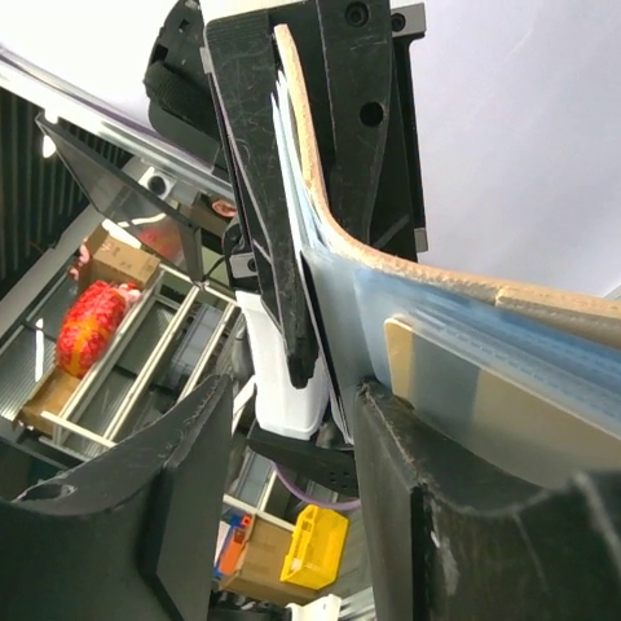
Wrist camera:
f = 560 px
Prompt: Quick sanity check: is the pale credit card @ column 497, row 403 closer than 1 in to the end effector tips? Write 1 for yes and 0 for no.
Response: 0

